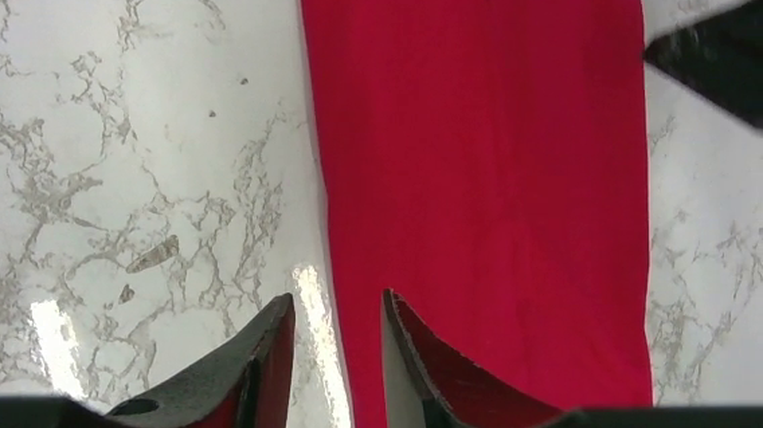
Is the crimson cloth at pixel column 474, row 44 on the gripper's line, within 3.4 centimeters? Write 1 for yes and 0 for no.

0

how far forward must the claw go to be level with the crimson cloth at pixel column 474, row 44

Approximately 0.184 meters

